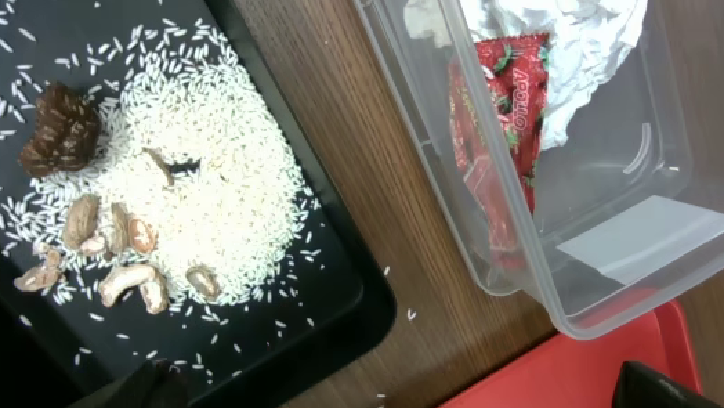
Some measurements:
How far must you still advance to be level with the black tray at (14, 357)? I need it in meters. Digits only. 0.102
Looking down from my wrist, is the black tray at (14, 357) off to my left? yes
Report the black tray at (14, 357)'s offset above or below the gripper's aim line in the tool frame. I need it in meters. down 0.088
